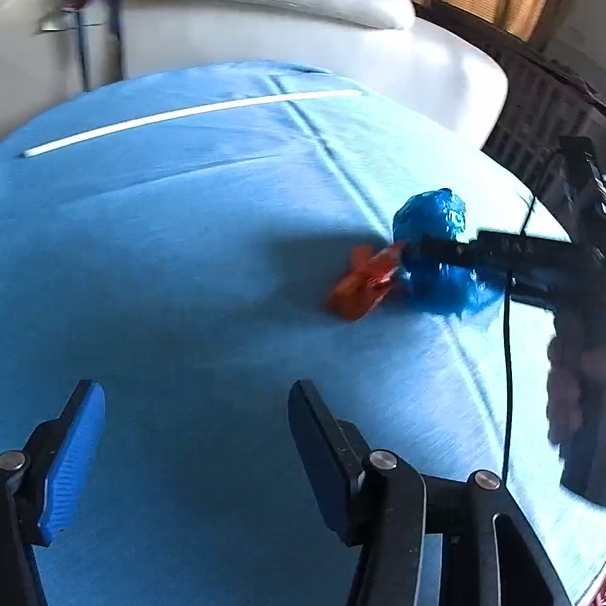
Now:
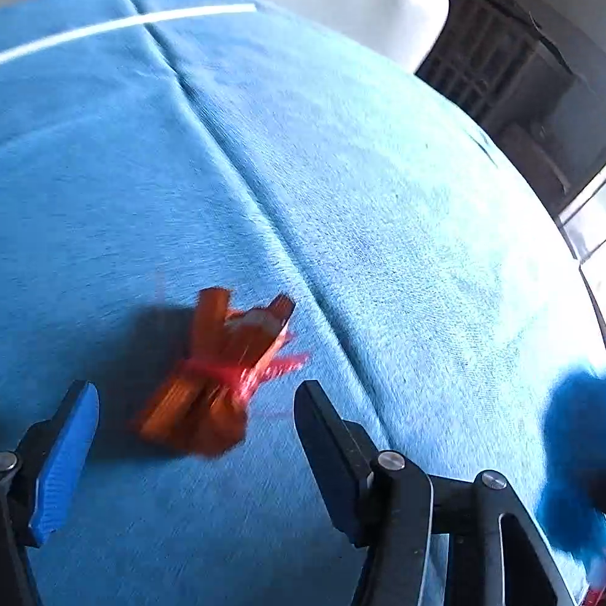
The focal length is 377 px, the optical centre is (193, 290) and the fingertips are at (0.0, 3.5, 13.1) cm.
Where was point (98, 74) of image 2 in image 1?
[268, 132]
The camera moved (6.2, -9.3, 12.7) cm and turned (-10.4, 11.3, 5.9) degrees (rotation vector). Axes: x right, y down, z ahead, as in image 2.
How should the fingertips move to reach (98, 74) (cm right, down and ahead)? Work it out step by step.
In image 1: (268, 132)
Lens distortion: too large to triangulate
Depth ≈ 24.6 cm
Right of the camera ≈ -7.2 cm
Down from the camera ≈ -16.4 cm
From the fingertips = (right, down, depth) - fingertips = (-7.2, -16.4, 24.6) - (0.0, 3.5, 13.1) = (-7.2, -19.9, 11.5) cm
Between the fingers? no
